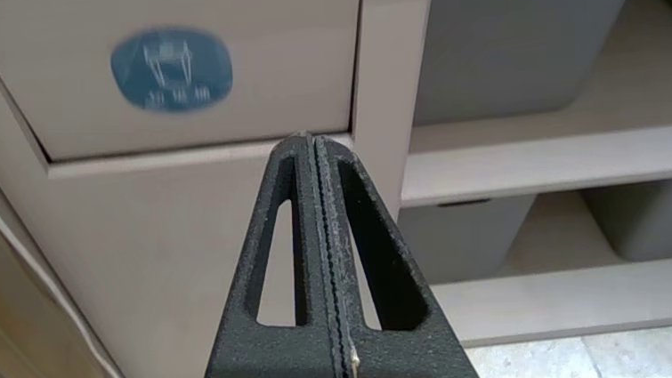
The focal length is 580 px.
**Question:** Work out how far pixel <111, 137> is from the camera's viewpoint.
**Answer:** 50.4 cm from the camera.

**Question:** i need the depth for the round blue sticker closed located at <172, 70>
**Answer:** Maybe 45.6 cm.

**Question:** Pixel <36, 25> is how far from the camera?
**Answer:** Roughly 39.3 cm from the viewpoint.

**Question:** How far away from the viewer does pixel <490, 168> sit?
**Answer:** Looks like 69.8 cm.

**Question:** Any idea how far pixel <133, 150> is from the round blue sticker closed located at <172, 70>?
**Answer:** Estimated: 10.9 cm.

